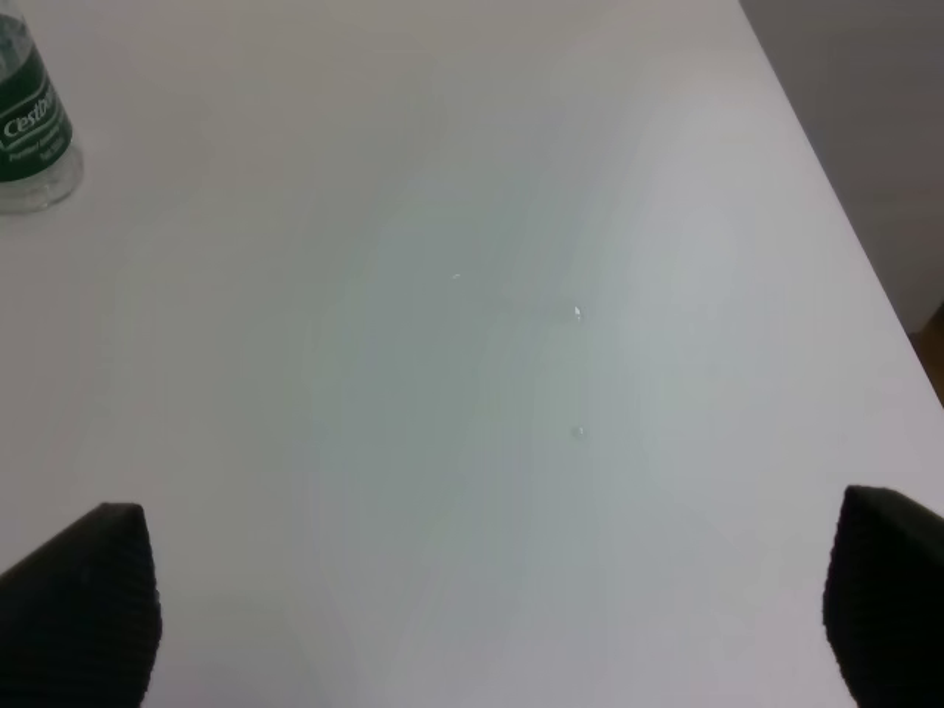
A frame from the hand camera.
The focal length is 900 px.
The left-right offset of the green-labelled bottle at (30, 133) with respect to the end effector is 175 mm to the left.
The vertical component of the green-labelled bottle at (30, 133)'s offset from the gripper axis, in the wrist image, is 15 mm up.
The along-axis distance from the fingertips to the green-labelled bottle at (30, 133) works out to 282 mm.
